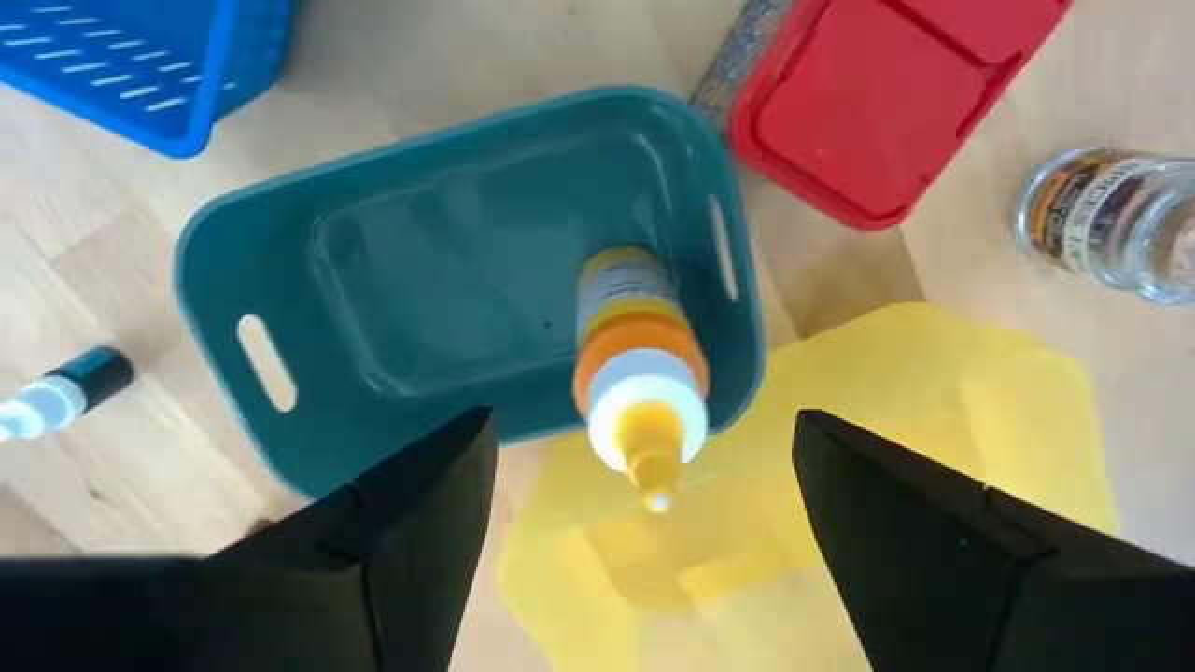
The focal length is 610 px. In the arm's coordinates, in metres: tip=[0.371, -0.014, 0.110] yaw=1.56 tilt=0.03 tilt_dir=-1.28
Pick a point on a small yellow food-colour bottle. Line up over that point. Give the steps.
Small yellow food-colour bottle: at (641, 376)
Going straight down, the gripper lands at: (645, 371)
Offset right in the image ≈ -0.001 m
Offset up in the image ≈ -0.001 m
Image right, in the arm's axes = (cos(yaw), sin(yaw)) = (cos(1.56), sin(1.56)) = (0.011, 1.000)
Image up, in the arm's axes = (-sin(yaw), cos(yaw)) = (-1.000, 0.011)
Move = offset right × image right + offset up × image up = -0.001 × (0.011, 1.000) + (-0.001) × (-1.000, 0.011) = (0.001, -0.001) m
New position = tip + move = (0.371, -0.014) + (0.001, -0.001) = (0.372, -0.015) m
Distance to move = √(0.001² + (-0.001)²) = 0.001 m
Lined up before moving (within 0.02 m)? 0.001 < 0.02, so yes
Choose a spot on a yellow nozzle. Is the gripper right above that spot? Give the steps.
Yellow nozzle: at (648, 435)
Going straight down, the gripper lands at: (645, 371)
Offset right in the image ≈ 0.000 m
Offset up in the image ≈ -0.010 m
Image right, in the arm's axes = (cos(yaw), sin(yaw)) = (cos(1.56), sin(1.56)) = (0.011, 1.000)
Image up, in the arm's axes = (-sin(yaw), cos(yaw)) = (-1.000, 0.011)
Move = offset right × image right + offset up × image up = 0.000 × (0.011, 1.000) + (-0.010) × (-1.000, 0.011) = (0.010, 0.000) m
New position = tip + move = (0.371, -0.014) + (0.010, 0.000) = (0.381, -0.014) m
Distance to move = √(0.010² + 0.000²) = 0.010 m
Lined up (within 0.02 m)? 0.010 < 0.02, so yes
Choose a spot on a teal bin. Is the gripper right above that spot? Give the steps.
Teal bin: at (400, 254)
Going straight down, the gripper lands at: (645, 371)
Offset right in the image ≈ -0.084 m
Offset up in the image ≈ 0.004 m
Image right, in the arm's axes = (cos(yaw), sin(yaw)) = (cos(1.56), sin(1.56)) = (0.011, 1.000)
Image up, in the arm's axes = (-sin(yaw), cos(yaw)) = (-1.000, 0.011)
Move = offset right × image right + offset up × image up = -0.084 × (0.011, 1.000) + 0.004 × (-1.000, 0.011) = (-0.005, -0.084) m
New position = tip + move = (0.371, -0.014) + (-0.005, -0.084) = (0.366, -0.098) m
Distance to move = √((-0.005)² + (-0.084)²) = 0.084 m
Lined up (within 0.02 m)? 0.084 ≥ 0.02, so no
